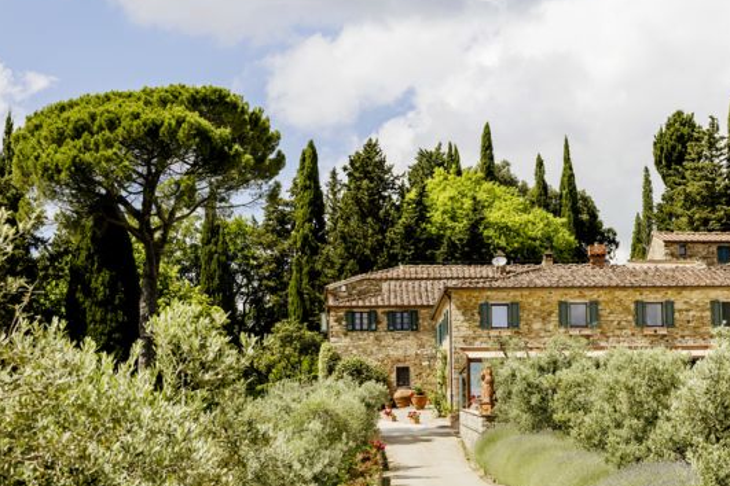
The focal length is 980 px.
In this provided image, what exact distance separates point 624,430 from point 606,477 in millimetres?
1656

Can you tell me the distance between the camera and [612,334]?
134 ft

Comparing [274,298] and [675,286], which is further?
[274,298]

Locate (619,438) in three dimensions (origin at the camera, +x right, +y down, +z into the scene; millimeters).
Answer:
(4721, 3638, 17836)

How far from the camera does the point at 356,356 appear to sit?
50221 millimetres

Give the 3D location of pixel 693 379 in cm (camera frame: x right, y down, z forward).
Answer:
(419, 175, 1220)

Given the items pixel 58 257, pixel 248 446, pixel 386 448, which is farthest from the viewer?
pixel 58 257

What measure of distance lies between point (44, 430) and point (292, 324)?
159 ft

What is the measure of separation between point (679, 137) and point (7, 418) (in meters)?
71.9

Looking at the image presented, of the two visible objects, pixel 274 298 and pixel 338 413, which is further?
pixel 274 298

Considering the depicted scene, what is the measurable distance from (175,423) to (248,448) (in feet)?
16.2

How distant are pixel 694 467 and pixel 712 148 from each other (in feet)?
191

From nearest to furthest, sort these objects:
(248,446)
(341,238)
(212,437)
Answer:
(212,437), (248,446), (341,238)

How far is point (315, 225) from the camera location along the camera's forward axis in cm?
6545

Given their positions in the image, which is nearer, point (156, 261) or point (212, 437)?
point (212, 437)

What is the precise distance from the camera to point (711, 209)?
63.5 meters

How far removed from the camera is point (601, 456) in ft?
61.2

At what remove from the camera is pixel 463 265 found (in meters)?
60.2

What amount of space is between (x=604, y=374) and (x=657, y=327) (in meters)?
21.6

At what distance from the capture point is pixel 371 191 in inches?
2637

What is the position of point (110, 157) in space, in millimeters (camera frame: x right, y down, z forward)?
(-9700, -3280, 38488)

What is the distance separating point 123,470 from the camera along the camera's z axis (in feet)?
18.0

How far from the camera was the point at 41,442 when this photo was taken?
5.11 metres
